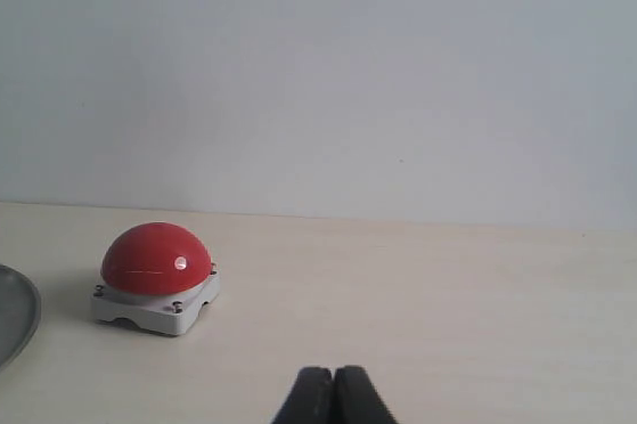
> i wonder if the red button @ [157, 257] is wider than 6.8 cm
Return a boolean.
True
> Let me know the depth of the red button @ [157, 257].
45.7 cm
